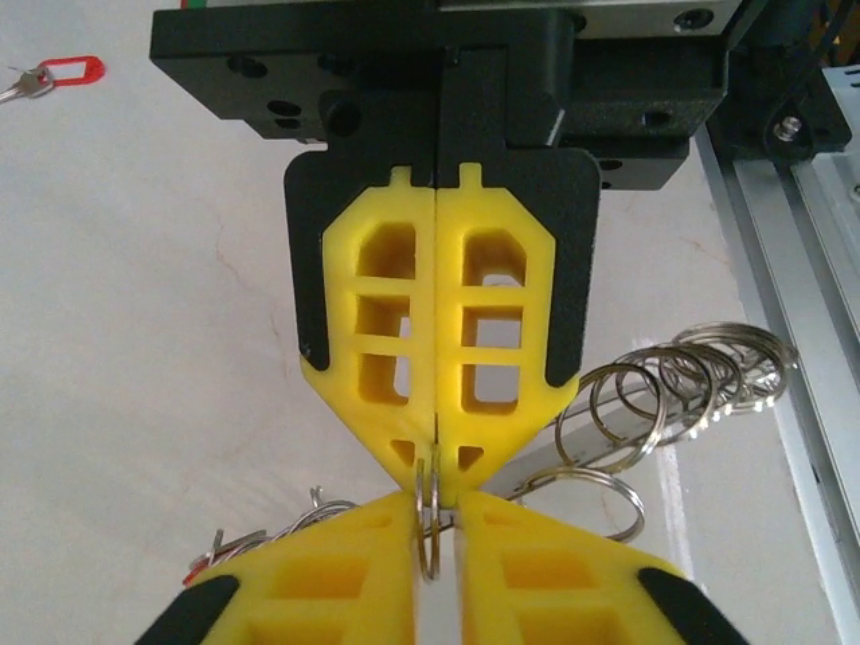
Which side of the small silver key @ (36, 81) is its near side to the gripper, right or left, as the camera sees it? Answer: right
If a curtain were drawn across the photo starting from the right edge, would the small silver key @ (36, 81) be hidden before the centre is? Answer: no
